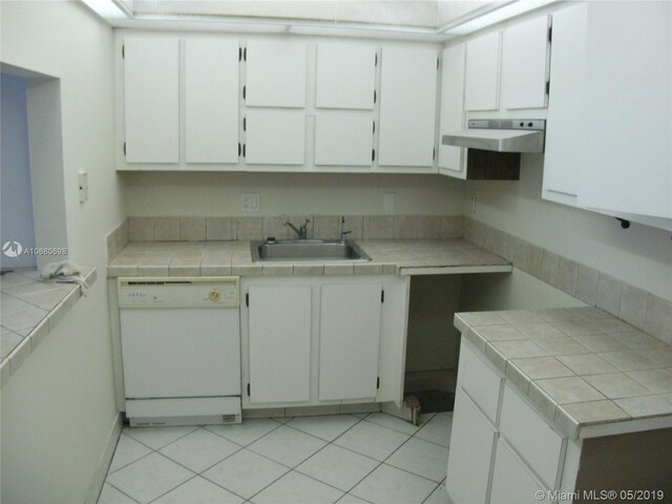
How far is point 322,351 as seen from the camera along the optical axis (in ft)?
10.3

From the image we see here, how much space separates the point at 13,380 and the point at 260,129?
6.18 ft

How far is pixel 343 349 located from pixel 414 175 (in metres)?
1.22

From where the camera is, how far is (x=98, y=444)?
103 inches

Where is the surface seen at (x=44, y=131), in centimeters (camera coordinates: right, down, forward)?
(-106, -44, 213)

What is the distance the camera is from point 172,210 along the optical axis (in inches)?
136

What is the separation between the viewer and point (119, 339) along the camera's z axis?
297 cm

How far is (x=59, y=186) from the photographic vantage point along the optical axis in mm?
2158

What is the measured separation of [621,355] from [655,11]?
107 cm

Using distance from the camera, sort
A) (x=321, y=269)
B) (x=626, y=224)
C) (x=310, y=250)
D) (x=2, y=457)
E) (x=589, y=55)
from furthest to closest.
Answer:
(x=310, y=250) → (x=321, y=269) → (x=626, y=224) → (x=589, y=55) → (x=2, y=457)

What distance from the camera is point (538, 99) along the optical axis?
7.52 feet

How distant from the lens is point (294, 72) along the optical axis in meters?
3.10

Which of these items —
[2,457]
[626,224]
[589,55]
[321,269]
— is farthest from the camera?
[321,269]

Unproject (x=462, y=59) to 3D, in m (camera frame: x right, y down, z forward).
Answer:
(0.65, -0.98, 2.99)

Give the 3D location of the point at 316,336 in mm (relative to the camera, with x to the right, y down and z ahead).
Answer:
(-103, 449, 3105)

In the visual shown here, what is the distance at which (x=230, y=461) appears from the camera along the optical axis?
285cm

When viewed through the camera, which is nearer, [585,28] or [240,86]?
[585,28]

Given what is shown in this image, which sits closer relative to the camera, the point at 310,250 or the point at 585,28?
the point at 585,28

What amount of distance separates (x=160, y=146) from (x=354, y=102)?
3.50 ft

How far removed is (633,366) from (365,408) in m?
1.76

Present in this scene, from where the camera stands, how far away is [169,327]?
117 inches

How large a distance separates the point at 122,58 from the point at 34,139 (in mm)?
1035

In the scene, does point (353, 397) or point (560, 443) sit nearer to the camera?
point (560, 443)
